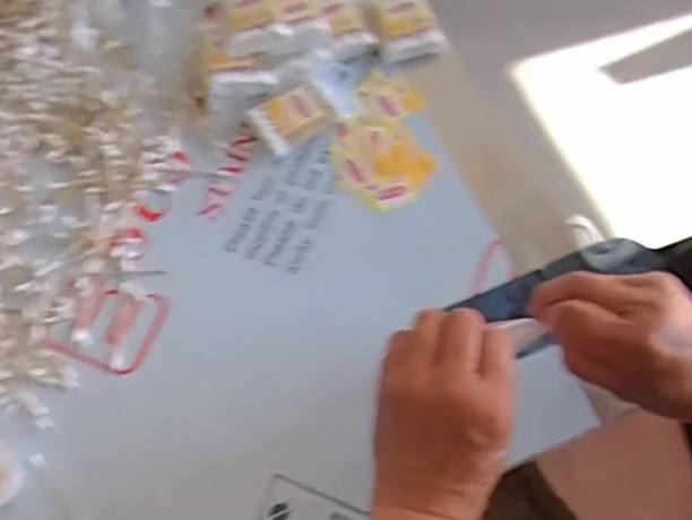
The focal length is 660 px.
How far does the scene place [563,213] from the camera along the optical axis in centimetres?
110.5

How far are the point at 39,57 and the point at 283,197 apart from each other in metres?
0.26

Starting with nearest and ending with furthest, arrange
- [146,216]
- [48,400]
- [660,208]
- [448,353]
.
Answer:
[448,353] → [48,400] → [146,216] → [660,208]

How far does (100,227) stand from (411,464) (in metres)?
0.35

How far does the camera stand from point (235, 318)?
537 millimetres

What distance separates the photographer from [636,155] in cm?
141.1

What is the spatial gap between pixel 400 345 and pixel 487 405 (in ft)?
0.20

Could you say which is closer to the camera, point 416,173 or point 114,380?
point 114,380

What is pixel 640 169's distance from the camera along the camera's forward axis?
1.48m

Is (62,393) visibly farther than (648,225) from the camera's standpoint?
No

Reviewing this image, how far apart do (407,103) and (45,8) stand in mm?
350

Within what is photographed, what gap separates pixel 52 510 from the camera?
485mm

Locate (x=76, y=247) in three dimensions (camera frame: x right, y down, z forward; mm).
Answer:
(-228, -11, 562)

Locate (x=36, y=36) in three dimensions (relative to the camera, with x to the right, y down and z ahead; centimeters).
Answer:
(-28.5, -20.6, 61.2)

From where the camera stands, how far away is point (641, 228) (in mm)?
1665

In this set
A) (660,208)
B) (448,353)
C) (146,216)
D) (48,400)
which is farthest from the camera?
(660,208)

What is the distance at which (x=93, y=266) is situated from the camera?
21.86 inches

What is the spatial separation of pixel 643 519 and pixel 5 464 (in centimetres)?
72.9

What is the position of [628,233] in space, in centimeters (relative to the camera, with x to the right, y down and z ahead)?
(72.7, -6.9, 171.2)

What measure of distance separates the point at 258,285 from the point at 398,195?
13.9cm

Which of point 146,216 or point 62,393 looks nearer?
point 62,393

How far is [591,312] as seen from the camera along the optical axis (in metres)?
0.36

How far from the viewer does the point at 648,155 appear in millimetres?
1401
